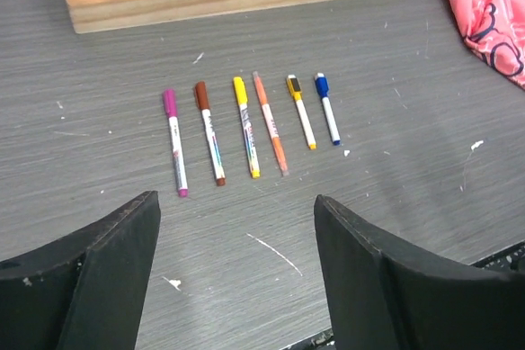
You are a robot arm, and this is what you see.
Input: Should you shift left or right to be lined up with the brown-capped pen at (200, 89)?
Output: left
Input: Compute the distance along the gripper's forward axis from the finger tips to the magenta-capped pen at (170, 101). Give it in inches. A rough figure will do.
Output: 10
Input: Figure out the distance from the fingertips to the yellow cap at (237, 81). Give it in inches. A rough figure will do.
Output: 14
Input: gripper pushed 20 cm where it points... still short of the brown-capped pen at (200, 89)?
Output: Yes.
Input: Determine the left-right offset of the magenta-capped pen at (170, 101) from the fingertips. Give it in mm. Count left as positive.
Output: 87
